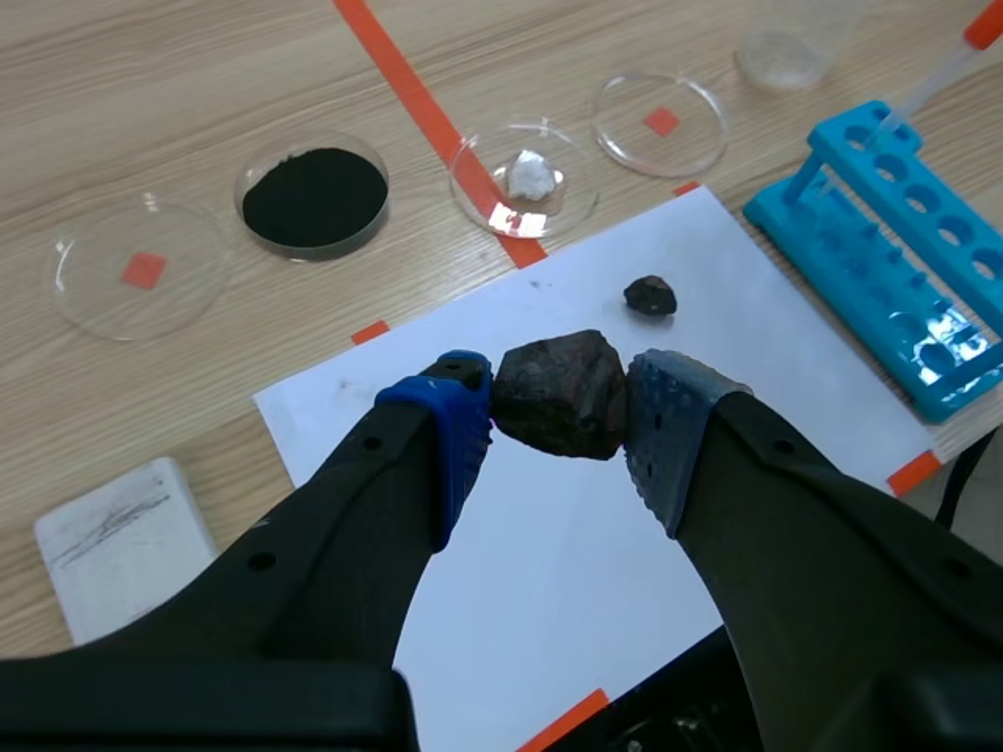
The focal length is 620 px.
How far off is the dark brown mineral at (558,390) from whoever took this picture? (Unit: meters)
Roughly 0.133 m.
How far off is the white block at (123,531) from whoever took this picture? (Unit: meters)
Roughly 0.264 m.
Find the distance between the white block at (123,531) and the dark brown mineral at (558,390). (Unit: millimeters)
I get 229 mm.
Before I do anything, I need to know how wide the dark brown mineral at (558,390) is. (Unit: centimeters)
Somewhere near 3.1 cm.
